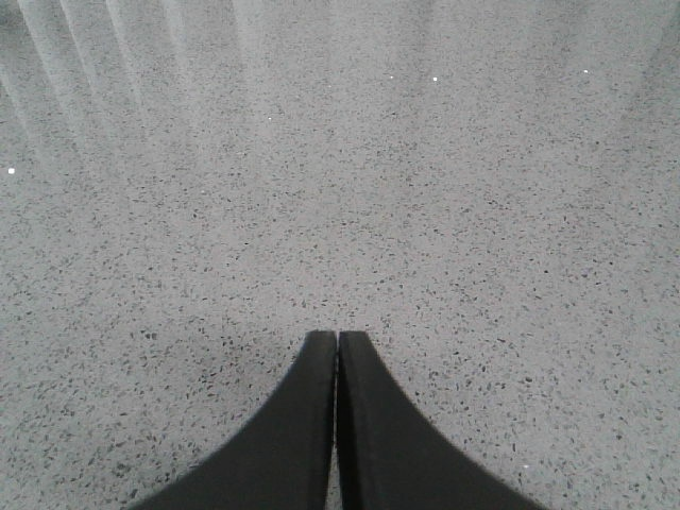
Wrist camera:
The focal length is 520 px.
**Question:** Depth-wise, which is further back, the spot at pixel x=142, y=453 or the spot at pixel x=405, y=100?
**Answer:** the spot at pixel x=405, y=100

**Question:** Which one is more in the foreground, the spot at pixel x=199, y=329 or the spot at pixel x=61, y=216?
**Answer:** the spot at pixel x=199, y=329

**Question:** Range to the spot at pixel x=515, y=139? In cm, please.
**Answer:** 39.5 centimetres

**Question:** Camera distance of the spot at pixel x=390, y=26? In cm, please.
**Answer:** 52.4 centimetres

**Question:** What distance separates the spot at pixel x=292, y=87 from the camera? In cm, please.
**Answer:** 45.0 centimetres

